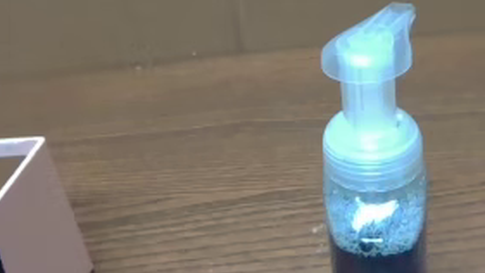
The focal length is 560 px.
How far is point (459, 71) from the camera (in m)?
0.528
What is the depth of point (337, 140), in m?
0.230
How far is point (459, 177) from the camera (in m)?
0.394
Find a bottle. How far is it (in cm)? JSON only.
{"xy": [377, 182], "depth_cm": 22.1}
